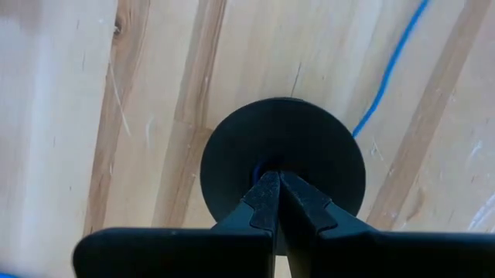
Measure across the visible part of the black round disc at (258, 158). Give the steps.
Actual span ≈ 7.6 cm
Edges: (201, 161), (360, 153)
Span in pixels = sqrt((360 - 201)^2 + (161 - 153)^2) = 159 px
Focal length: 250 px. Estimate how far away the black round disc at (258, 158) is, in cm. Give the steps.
Depth = focal length * actual span / span in pixels = 250 * 7.6 / 159 = 11.9 cm
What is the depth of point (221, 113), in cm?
13.1
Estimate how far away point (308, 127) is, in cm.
11.5
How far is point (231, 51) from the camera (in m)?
0.127
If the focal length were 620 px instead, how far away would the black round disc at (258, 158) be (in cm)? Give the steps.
Depth = focal length * actual span / span in pixels = 620 * 7.6 / 159 = 29.6 cm
